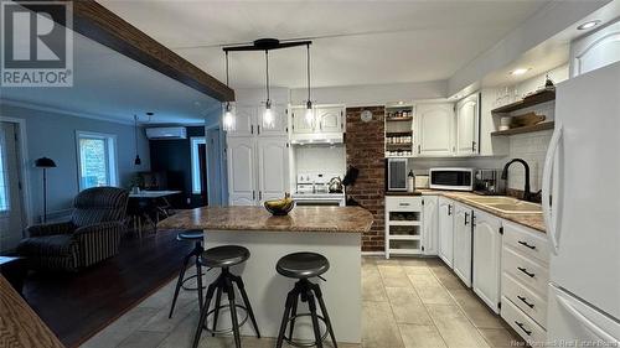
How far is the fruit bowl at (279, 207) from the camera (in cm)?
235.5
